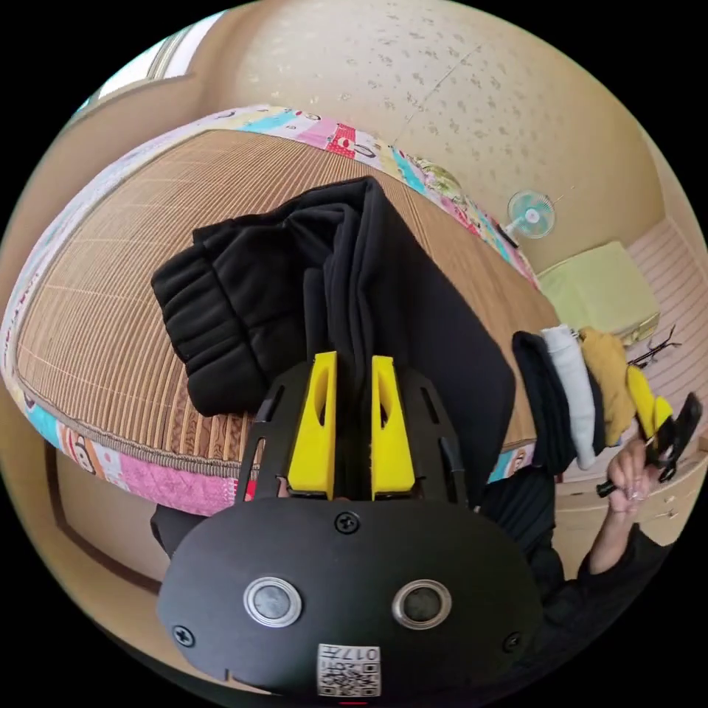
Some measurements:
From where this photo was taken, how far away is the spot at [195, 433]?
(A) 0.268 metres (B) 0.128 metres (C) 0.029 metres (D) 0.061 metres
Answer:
B
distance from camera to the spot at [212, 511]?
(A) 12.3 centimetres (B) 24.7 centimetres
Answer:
A
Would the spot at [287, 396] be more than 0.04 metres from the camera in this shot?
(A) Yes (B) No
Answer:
A
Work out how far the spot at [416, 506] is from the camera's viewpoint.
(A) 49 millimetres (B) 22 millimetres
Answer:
A
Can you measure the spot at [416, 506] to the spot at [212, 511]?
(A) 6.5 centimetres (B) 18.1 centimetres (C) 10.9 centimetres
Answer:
B
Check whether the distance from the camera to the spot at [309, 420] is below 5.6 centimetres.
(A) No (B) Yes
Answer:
A
